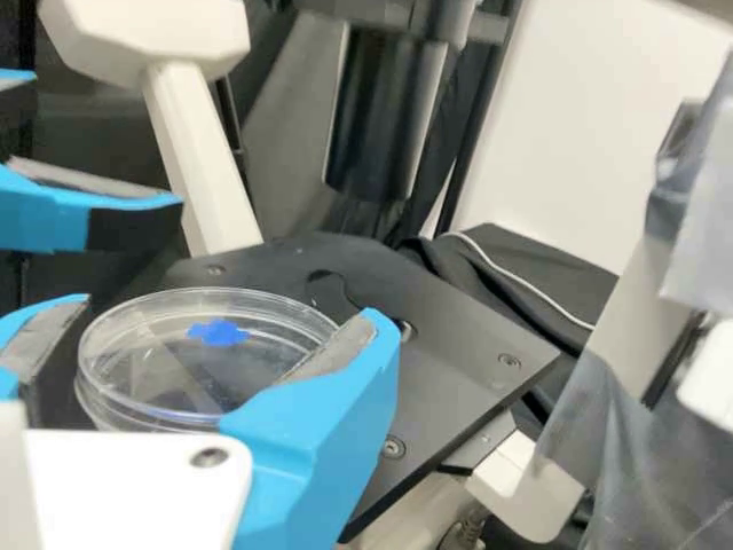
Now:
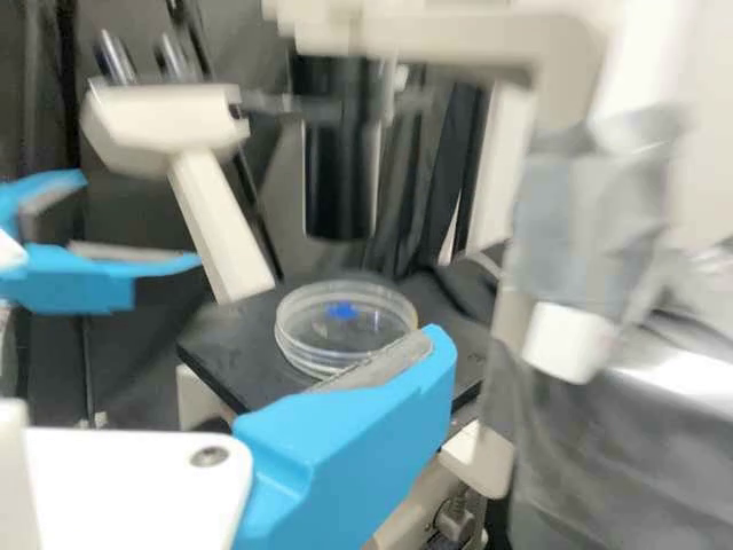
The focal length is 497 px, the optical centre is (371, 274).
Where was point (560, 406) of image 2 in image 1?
[690, 458]
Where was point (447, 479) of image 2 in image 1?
[457, 500]
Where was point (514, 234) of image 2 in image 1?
[690, 210]
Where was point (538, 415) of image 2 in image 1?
[649, 464]
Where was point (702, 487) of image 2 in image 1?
out of view
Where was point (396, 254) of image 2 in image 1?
[376, 226]
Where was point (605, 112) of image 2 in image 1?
out of view
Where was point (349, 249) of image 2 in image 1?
[328, 214]
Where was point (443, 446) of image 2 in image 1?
[475, 469]
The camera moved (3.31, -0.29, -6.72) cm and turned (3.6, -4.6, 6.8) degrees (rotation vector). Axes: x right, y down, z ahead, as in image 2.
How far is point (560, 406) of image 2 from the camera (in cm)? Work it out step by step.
Same point in image 1: (690, 458)
Lens distortion: small
Without the rotation = (690, 458) rotated by (-3.6, 4.6, -6.8) degrees = (782, 461)
Disparity in x = 782 − 560 = 222 px
Pixels from centre = 782 − 371 = 411 px
Depth = (focal length × move right − pixels from centre × move ahead) / disparity = (497 × 3.31 − 411 × (-6.72)) / 222 = (1645.07 − (-2761.92)) / 222 = 4406.99 / 222 = 19.9 cm
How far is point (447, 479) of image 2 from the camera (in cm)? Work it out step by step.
Same point in image 1: (457, 500)
Lens distortion: small
Without the rotation = (457, 500) rotated by (-3.6, 4.6, -6.8) degrees = (532, 529)
Disparity in x = 532 − 447 = 85 px
Pixels from centre = 532 − 371 = 161 px
Depth = (focal length × move right − pixels from centre × move ahead) / disparity = (497 × 3.31 − 161 × (-6.72)) / 85 = (1645.07 − (-1081.92)) / 85 = 2726.99 / 85 = 32.1 cm
